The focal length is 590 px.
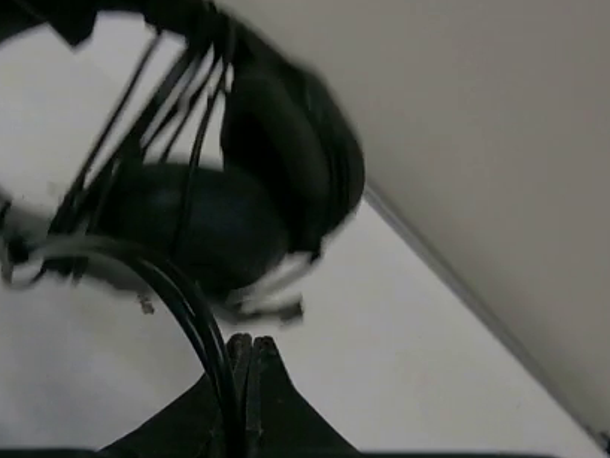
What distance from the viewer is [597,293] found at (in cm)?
66.0

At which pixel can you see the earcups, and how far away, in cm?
(278,158), 25.5 cm

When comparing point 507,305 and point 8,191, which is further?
point 507,305

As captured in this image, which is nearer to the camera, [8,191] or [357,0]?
[8,191]

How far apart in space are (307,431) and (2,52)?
1.715ft

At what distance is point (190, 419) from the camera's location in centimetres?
8.7

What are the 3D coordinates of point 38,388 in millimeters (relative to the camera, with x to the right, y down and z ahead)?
(-178, 107, 375)

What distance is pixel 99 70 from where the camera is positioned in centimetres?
55.3

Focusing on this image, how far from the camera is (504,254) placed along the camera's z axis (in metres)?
0.694

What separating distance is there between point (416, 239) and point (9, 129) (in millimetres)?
479

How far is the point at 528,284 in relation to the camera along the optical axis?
697mm

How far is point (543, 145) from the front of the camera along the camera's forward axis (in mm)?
614

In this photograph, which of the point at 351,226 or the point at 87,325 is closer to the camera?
the point at 87,325

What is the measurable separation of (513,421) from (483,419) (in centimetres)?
5.0

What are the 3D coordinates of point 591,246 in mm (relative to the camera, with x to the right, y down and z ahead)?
(305, 20, 638)

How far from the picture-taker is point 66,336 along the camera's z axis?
404mm

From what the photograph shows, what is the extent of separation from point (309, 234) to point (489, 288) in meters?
0.517

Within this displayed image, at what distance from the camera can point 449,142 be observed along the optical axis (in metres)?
0.660
